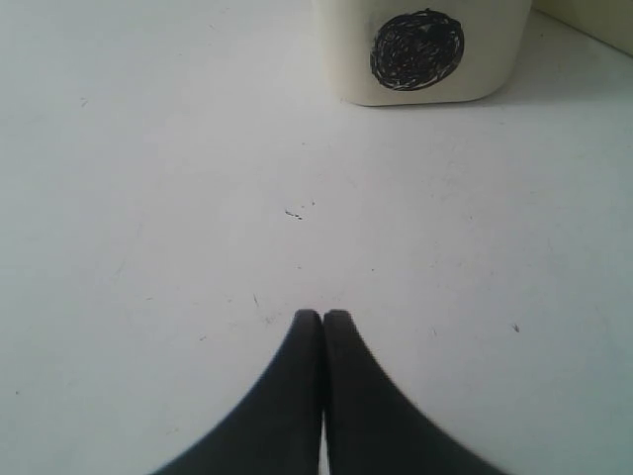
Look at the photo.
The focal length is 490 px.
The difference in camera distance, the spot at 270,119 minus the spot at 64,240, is 5.8 cm.
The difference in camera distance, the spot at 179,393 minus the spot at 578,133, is -9.1 cm.
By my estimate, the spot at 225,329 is 27.4 cm from the camera.
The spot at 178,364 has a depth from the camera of 26.3 cm.
